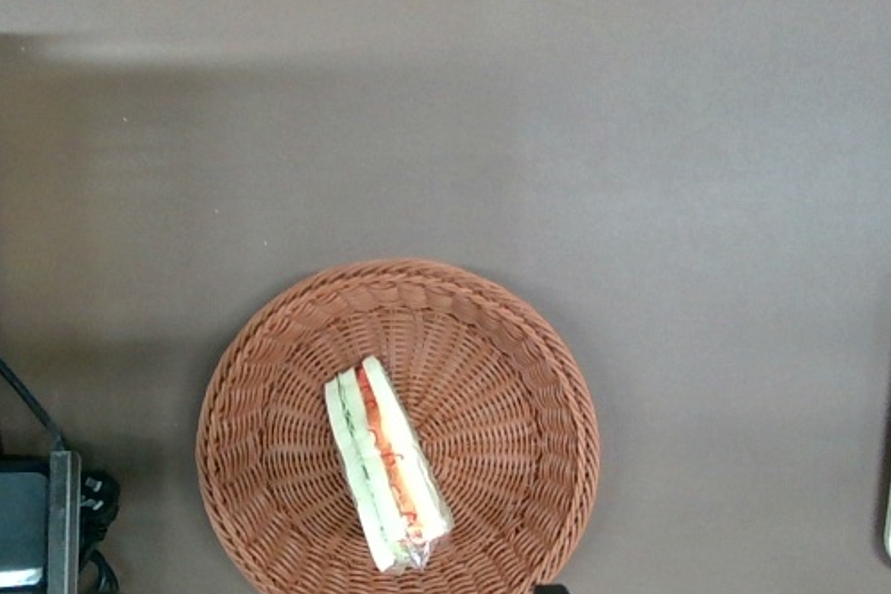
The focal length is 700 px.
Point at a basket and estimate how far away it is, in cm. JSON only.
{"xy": [510, 444], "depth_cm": 54.8}
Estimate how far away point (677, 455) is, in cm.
56.0
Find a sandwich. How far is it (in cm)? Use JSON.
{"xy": [387, 466], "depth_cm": 46.8}
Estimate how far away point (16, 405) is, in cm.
55.3
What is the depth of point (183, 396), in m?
0.556
